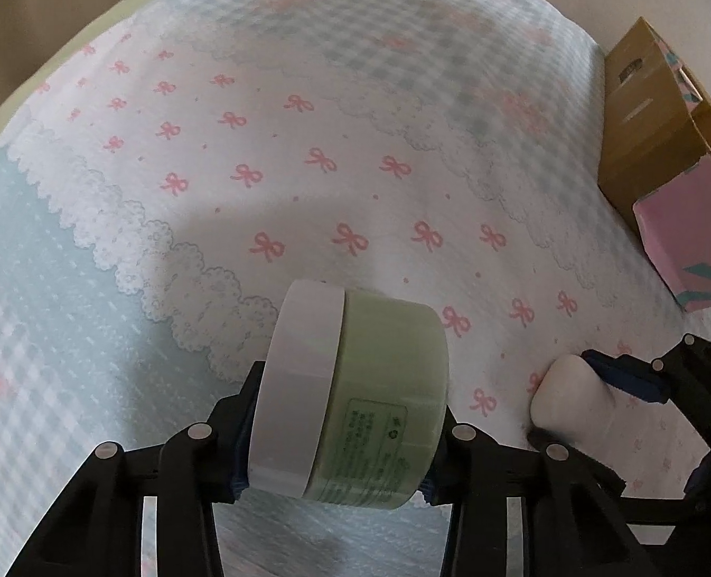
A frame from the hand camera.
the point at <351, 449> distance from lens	7 cm
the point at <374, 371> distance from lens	8 cm
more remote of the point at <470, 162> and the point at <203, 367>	the point at <470, 162>
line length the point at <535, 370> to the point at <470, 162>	12 cm
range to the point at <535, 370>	15 cm
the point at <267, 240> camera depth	14 cm
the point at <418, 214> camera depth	16 cm
